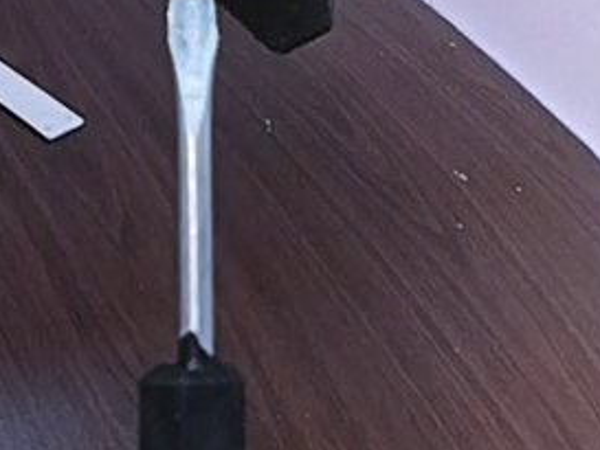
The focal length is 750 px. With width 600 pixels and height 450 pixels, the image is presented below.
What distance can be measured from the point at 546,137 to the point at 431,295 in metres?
0.26

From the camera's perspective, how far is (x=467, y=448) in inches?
13.83

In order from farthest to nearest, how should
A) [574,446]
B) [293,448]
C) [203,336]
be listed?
[574,446] → [293,448] → [203,336]

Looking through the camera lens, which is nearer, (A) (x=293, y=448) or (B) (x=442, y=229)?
(A) (x=293, y=448)

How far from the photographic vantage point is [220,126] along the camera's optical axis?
481 millimetres

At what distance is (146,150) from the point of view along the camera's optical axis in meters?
0.44

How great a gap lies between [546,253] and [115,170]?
285mm

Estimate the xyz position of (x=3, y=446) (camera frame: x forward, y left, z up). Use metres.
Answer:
(0.280, 0.121, -0.090)

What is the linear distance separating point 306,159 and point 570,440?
0.24 meters

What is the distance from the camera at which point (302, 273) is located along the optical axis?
405mm

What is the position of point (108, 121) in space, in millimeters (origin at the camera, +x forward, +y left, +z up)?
(454, 118, 66)

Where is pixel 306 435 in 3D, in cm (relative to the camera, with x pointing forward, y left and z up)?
(33.0, -0.4, -9.5)

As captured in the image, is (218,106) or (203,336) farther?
(218,106)

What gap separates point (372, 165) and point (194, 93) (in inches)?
16.18

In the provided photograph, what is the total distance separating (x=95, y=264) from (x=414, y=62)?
0.37 meters

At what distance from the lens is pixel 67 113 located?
44.5cm

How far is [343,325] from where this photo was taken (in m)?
0.39

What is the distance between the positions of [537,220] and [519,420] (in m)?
0.18

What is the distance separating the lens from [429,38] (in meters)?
0.68

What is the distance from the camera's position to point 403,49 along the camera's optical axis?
643 mm

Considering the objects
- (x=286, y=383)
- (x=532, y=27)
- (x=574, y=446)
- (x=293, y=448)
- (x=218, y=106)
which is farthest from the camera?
(x=532, y=27)

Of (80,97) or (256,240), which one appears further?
(80,97)

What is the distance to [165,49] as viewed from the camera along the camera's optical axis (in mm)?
534
